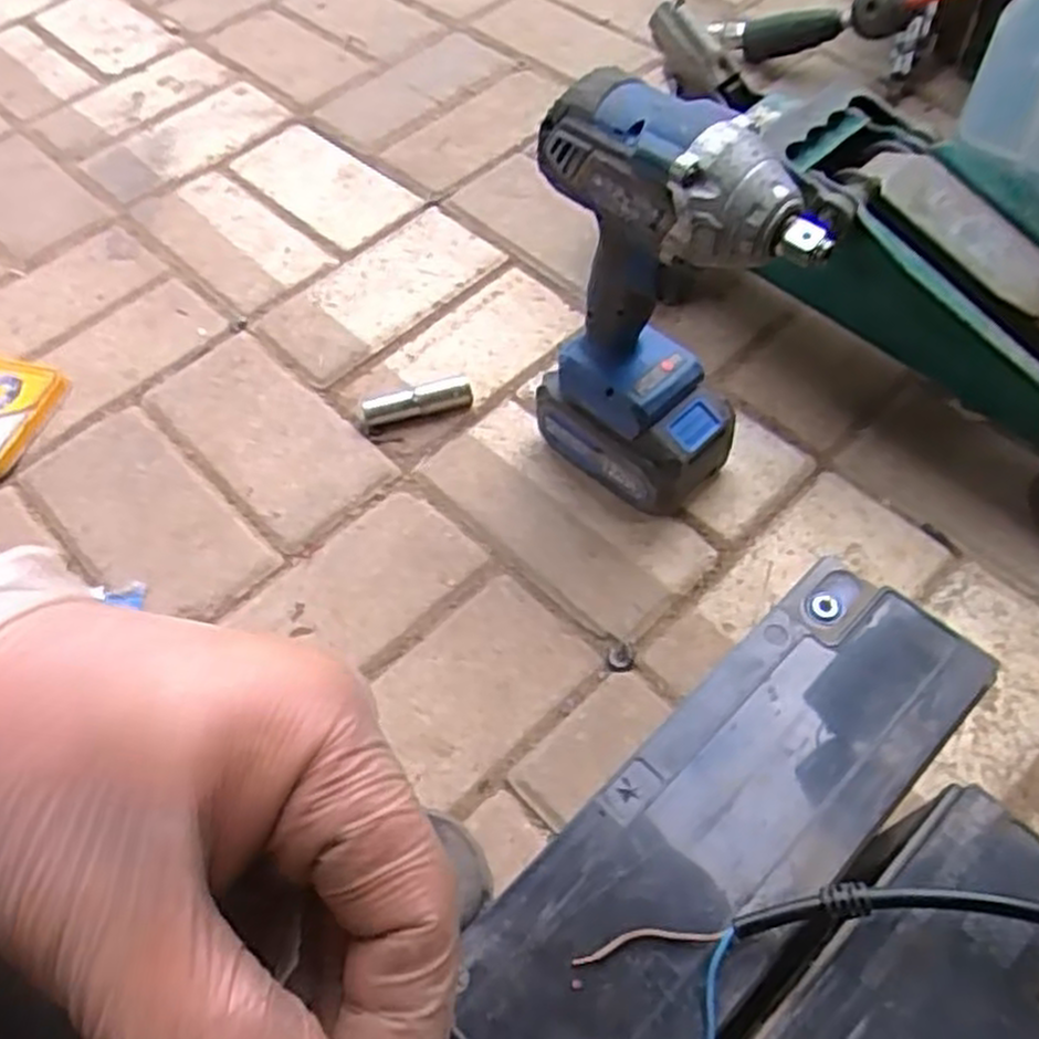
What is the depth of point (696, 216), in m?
0.436
